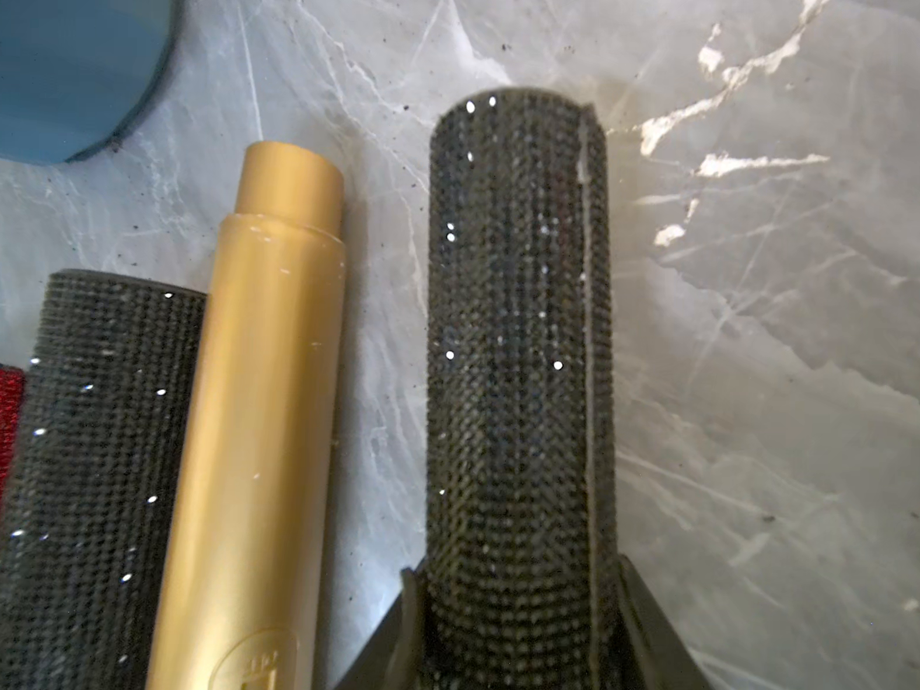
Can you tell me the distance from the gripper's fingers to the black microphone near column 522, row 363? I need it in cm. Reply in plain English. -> Right now, the black microphone near column 522, row 363 is 5.3cm from the gripper tips.
